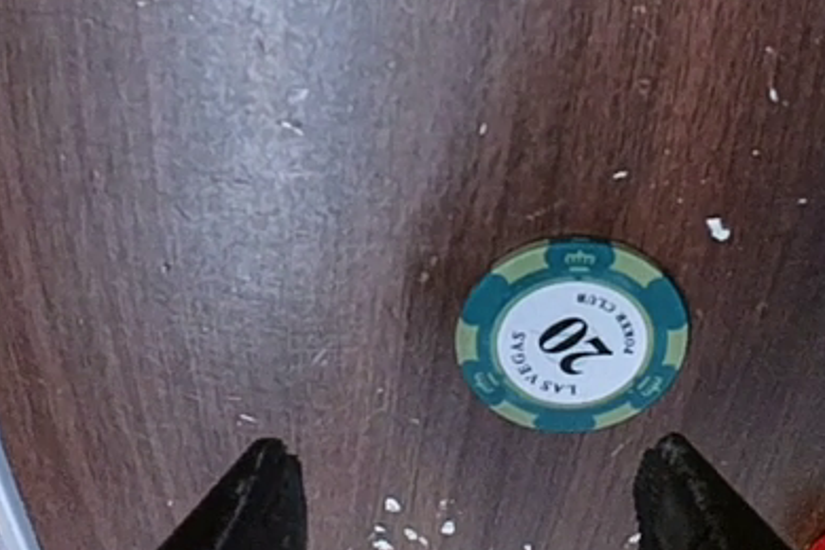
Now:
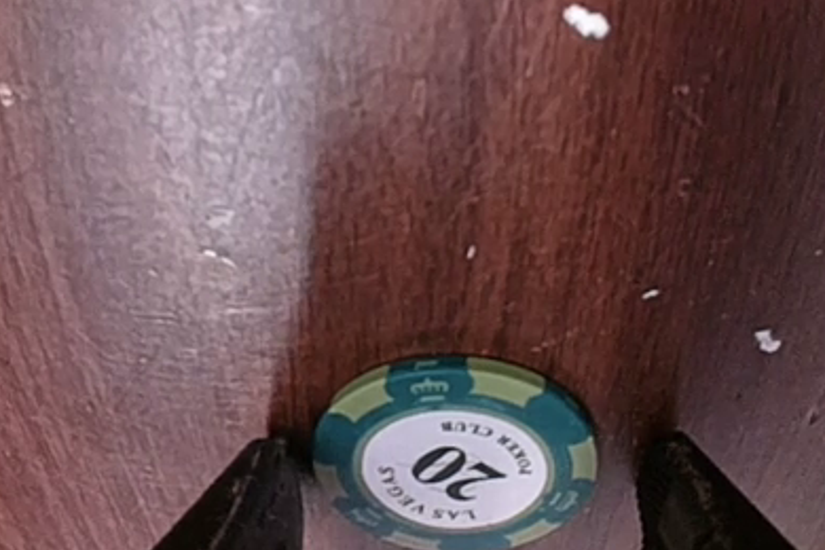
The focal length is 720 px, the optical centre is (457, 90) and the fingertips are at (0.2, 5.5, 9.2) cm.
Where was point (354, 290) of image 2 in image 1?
[394, 157]
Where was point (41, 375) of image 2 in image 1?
[127, 237]
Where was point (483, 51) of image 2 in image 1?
out of view
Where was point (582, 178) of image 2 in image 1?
[567, 74]
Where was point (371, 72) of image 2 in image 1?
out of view
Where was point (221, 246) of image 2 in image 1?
[295, 118]
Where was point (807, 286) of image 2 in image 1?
[748, 182]
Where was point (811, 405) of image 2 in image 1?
[760, 297]
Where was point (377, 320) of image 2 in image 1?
[409, 182]
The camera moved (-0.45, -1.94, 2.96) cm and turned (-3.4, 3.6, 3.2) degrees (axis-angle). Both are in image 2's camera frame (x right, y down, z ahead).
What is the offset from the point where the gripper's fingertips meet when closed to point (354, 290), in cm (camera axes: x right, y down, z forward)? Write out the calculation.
Same point in image 1: (394, 157)
Lens distortion: small
With the camera's turn undone = (394, 157) rotated by (3.4, -3.6, -3.2) degrees = (351, 119)
Disparity in y = 119 - 290 = -171 px
Pixels from centre = 119 - 90 = 29 px
Depth = (focal length × move down - pixels from centre × move ahead) / disparity = (720 × (-1.94) - 29 × 2.96) / (-171) = (-1396.8 - 85.84) / (-171) = -1482.64 / (-171) = 8.7 cm
Right of the camera = (x - centre x) × depth / focal length = (354 - 457) × 8.7 / 720 = -1.2 cm
Down from the camera = (y - centre y) × depth / focal length = (290 - 90) × 8.7 / 720 = 2.4 cm
Offset = (right, down, depth) - fingertips = (-1.2, 2.4, 8.7) - (0.2, 5.5, 9.2) = (-1.4, -3.1, -0.5) cm
Between the fingers? no
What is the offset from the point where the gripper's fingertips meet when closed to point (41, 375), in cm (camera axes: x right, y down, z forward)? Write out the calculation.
Same point in image 1: (127, 237)
Lens distortion: too large to triangulate
Depth by eye ≈ 9.2 cm
Right of the camera ≈ -6.4 cm
Down from the camera ≈ 4.4 cm
Offset = (right, down, depth) - fingertips = (-6.4, 4.4, 9.2) - (0.2, 5.5, 9.2) = (-6.6, -1.1, 0.0) cm
Between the fingers? no
